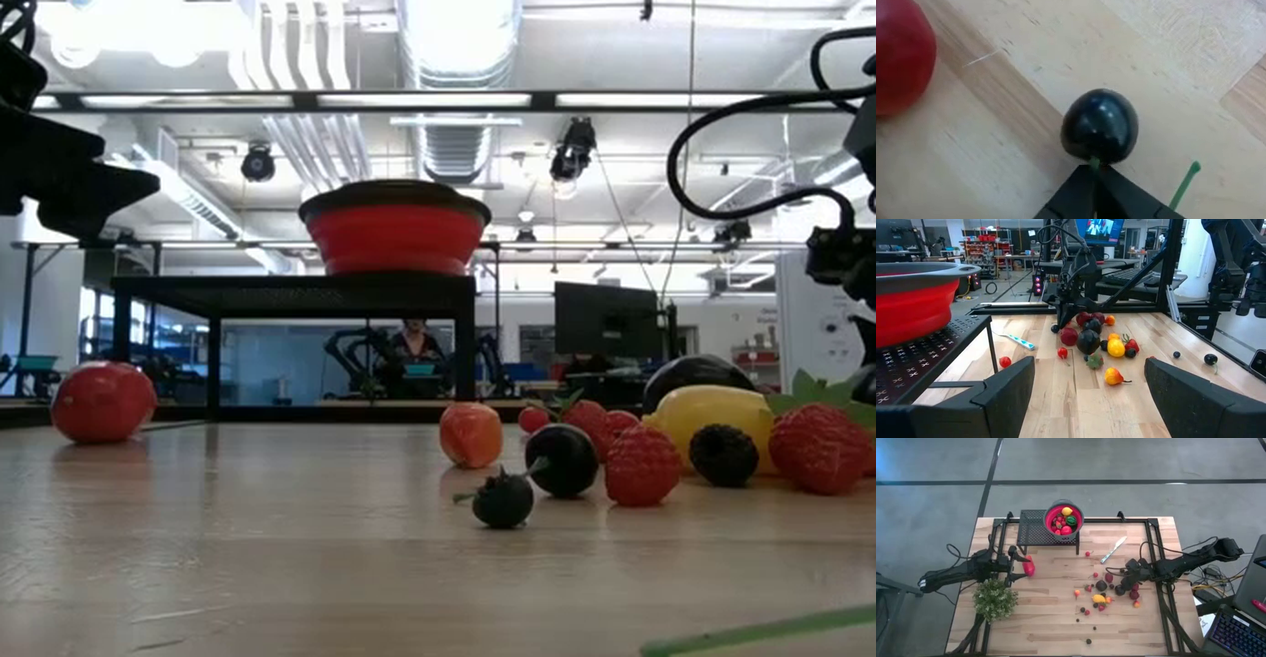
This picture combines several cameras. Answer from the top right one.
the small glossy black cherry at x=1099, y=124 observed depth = 4 in
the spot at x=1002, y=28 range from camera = 5 in
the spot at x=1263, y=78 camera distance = 5 in
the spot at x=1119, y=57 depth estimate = 5 in
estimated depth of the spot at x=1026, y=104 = 5 in
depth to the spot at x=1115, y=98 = 4 in
